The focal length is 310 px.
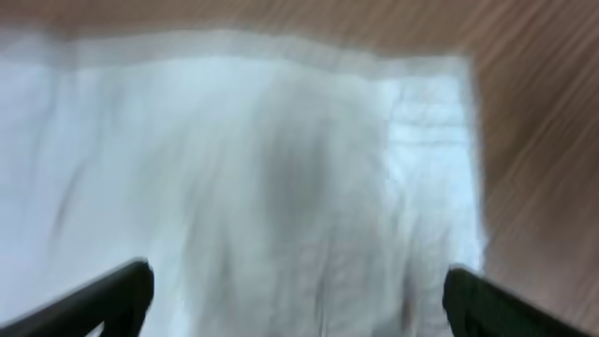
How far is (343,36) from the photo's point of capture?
0.685 ft

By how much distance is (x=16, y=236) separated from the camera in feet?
0.684

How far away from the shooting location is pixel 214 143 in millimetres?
208

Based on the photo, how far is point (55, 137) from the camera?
0.211 metres

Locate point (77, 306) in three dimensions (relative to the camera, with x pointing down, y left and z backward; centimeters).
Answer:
(2.9, 4.8, -6.4)

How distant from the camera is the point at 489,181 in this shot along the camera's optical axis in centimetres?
20.2

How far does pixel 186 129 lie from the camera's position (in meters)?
0.209

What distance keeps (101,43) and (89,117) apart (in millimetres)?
53

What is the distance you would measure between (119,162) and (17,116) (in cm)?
8.1

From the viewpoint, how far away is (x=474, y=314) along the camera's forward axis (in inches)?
3.13

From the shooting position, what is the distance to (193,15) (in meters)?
0.212

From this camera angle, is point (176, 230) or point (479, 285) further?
point (176, 230)

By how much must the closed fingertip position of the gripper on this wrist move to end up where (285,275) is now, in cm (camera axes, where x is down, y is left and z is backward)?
(3.7, 0.9, -10.8)

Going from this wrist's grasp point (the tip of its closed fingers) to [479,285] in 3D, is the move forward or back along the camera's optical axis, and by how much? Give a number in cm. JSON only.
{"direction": "back", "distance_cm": 1.8}

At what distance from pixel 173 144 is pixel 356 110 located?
0.127 meters

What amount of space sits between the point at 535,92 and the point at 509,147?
0.042m

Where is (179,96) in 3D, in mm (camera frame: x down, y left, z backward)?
(-50, 85, -210)

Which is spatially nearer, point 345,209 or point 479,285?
point 479,285

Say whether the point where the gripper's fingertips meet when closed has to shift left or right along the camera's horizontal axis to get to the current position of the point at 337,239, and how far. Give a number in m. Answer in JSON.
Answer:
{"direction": "right", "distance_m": 0.025}

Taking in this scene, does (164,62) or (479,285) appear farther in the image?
(164,62)

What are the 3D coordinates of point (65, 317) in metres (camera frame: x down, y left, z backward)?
(0.030, 0.048, -0.061)

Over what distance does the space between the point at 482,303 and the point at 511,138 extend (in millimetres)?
169

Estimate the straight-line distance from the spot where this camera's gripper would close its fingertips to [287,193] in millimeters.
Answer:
112

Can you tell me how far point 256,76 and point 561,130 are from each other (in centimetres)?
20.9

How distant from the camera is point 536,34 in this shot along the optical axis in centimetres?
20.6
